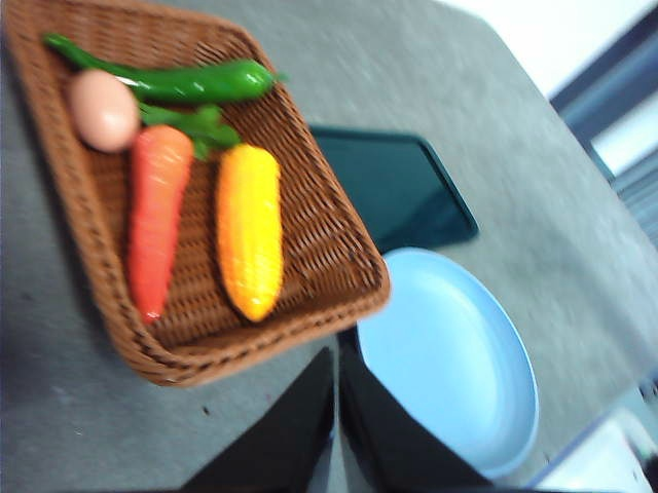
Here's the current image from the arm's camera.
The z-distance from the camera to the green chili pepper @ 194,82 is 15 in.
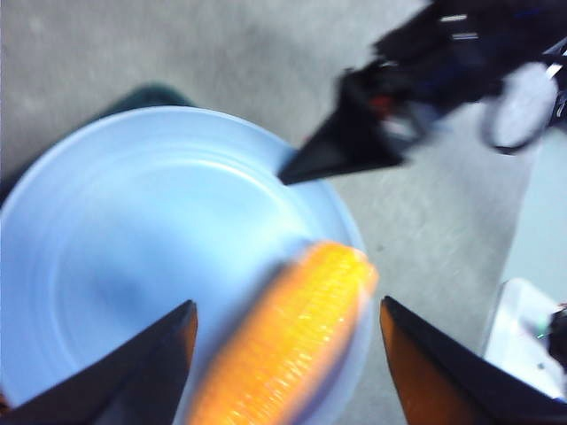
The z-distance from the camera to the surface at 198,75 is 16 in.
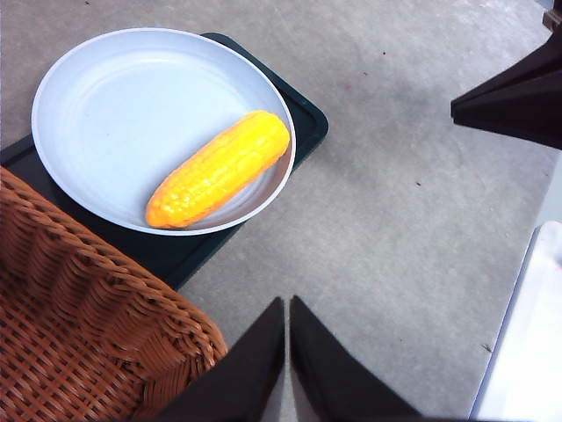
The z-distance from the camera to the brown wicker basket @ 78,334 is 10 in.
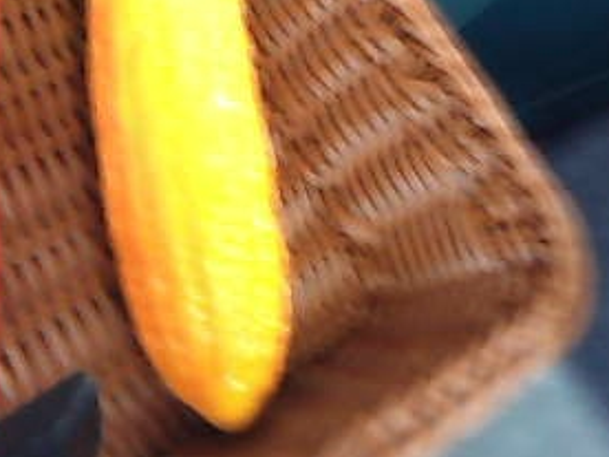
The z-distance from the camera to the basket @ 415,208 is 12 in.
